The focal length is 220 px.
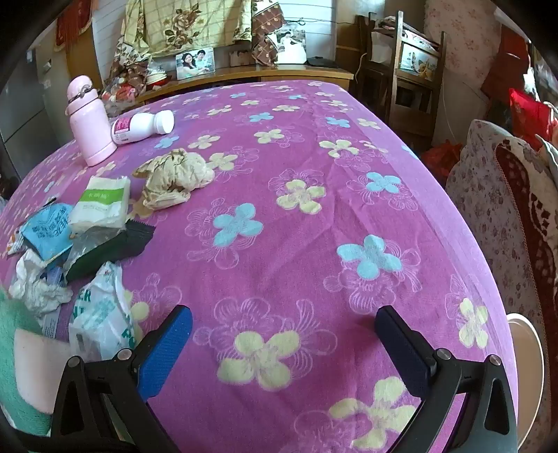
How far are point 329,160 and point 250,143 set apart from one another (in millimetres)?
94

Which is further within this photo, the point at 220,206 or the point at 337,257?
the point at 220,206

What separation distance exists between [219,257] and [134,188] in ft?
0.488

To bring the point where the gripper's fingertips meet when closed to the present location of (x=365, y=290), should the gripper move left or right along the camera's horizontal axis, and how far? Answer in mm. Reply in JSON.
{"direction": "right", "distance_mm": 50}

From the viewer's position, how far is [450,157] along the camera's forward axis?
2.612 feet

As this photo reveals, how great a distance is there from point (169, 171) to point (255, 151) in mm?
103

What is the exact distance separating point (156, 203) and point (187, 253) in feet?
0.179

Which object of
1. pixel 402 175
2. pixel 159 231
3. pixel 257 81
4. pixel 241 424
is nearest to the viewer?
pixel 241 424

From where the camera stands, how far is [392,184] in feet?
0.600

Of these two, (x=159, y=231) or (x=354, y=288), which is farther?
(x=159, y=231)

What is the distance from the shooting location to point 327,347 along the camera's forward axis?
103 millimetres

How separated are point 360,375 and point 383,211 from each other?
0.125m

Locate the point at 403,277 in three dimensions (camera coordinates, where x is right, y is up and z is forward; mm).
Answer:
(81, -20, 125)

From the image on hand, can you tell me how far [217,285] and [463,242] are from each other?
20.5 centimetres

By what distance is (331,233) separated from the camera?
0.483 feet

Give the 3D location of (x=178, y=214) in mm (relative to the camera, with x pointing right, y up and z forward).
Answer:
(-84, 27, 161)

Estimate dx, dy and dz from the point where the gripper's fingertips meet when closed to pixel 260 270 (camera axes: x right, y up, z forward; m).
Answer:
(-0.014, 0.022, 0.002)

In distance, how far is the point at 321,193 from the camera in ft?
0.563

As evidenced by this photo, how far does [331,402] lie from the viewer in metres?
0.085

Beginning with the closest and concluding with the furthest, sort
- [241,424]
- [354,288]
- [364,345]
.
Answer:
[241,424]
[364,345]
[354,288]

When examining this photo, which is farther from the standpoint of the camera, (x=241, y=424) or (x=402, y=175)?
(x=402, y=175)

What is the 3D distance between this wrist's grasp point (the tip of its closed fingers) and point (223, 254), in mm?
51

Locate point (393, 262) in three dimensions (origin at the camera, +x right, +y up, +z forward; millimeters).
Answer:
(77, -10, 133)

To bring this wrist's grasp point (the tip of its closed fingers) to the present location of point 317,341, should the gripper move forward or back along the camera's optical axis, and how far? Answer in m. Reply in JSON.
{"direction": "back", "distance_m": 0.024}

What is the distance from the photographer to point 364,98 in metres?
1.152

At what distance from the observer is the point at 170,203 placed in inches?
6.12

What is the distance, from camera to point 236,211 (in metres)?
0.161
